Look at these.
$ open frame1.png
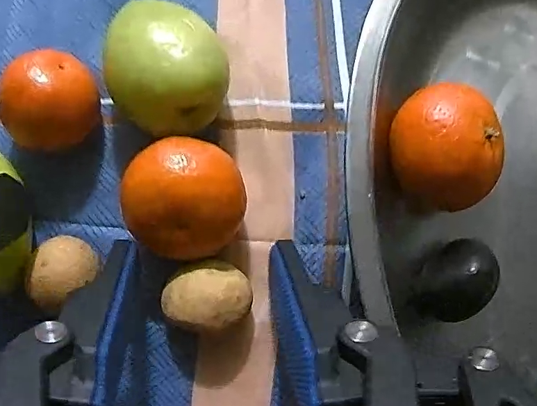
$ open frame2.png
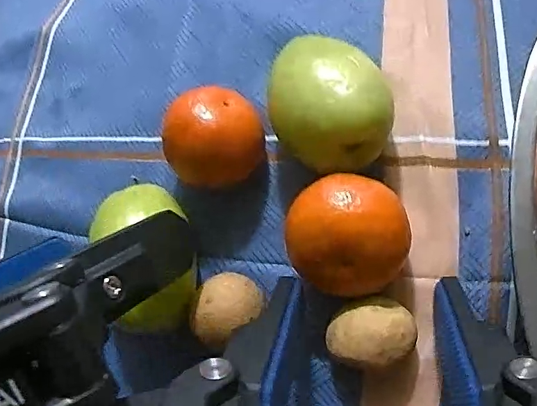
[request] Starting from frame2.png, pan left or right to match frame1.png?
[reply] right
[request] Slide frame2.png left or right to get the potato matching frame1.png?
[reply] left
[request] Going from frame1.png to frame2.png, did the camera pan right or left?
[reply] left
